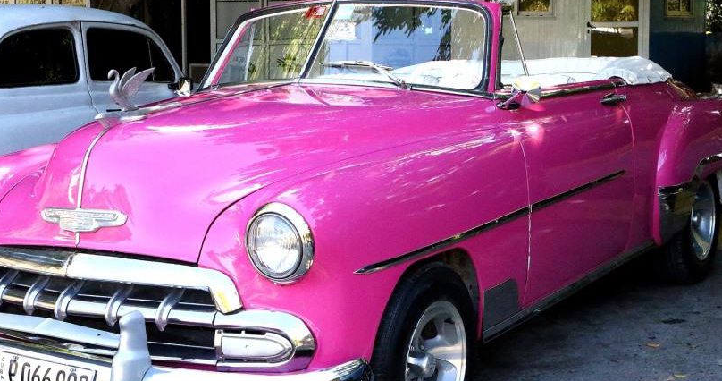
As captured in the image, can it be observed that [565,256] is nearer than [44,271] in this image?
No

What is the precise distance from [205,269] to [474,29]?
2.02 meters

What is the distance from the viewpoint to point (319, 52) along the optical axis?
185 inches

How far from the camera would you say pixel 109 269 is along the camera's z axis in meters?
3.28

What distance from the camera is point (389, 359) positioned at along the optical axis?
3288 mm

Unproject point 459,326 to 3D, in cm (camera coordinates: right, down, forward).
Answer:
(35, 49, 375)

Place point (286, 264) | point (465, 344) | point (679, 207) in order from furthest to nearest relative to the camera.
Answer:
point (679, 207) > point (465, 344) > point (286, 264)

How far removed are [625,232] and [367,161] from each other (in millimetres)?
2116

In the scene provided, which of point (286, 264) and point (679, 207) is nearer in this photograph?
point (286, 264)

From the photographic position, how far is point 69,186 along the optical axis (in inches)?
141

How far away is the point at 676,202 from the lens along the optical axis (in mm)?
5522

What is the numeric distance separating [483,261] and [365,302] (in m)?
0.79

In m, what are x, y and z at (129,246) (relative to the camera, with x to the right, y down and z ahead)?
(-0.74, 0.18, 3.31)

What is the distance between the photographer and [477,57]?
4574mm

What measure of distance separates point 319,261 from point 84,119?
4020mm

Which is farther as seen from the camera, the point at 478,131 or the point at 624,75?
the point at 624,75

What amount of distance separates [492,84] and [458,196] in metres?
0.93

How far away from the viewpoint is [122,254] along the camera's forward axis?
3.33 meters

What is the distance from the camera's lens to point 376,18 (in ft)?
15.6

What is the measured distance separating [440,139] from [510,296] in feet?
2.29

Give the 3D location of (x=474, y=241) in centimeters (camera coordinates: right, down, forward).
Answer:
(41, 19, 378)

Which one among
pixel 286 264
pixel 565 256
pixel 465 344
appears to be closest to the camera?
pixel 286 264

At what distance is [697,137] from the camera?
573cm
